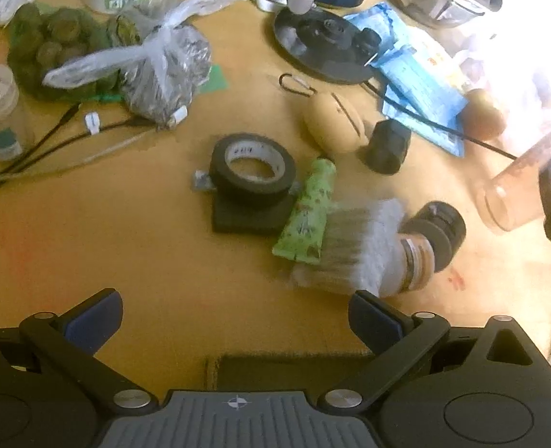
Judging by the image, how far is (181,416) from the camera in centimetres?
5.5

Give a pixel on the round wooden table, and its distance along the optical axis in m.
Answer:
[57,228], 0.229 m

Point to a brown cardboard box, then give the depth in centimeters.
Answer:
(288, 363), 18.2 centimeters

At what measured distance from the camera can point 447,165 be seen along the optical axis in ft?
1.261

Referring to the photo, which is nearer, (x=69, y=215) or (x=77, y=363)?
(x=77, y=363)

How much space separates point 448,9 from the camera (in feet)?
1.513

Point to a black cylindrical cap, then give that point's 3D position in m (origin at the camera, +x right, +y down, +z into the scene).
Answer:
(439, 228), at (0.139, 0.005, 0.275)

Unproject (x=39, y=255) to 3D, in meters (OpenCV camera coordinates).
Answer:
(-0.171, 0.026, 0.217)

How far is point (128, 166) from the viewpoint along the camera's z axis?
0.265 meters

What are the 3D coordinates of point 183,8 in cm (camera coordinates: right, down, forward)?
(-8.5, -21.2, 29.3)

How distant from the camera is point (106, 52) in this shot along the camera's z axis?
0.234 m

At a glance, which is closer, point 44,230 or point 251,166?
point 44,230

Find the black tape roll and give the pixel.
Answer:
[252,168]

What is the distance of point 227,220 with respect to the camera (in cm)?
26.3

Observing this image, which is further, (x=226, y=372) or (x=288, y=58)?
(x=288, y=58)

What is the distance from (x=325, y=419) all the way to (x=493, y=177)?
1.515 ft

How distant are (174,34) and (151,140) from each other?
0.389ft

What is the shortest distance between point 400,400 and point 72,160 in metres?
0.280

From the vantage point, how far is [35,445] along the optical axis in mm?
39

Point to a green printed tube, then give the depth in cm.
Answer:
(310, 211), 26.5 cm

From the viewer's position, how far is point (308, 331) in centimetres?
26.3

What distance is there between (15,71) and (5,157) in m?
0.092
